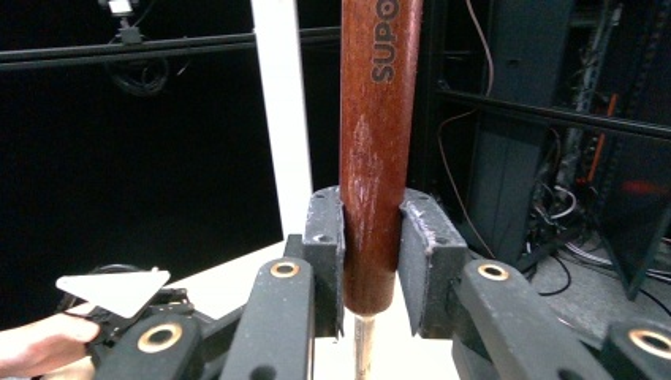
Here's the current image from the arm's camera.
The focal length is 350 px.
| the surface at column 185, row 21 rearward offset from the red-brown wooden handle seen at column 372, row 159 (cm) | 79.8 |
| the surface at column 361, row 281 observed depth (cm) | 9.7 |
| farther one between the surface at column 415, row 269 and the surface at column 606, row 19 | surface at column 606, row 19 |
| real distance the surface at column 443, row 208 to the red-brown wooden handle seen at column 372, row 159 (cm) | 154.6 |
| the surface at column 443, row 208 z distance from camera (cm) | 155.1 |
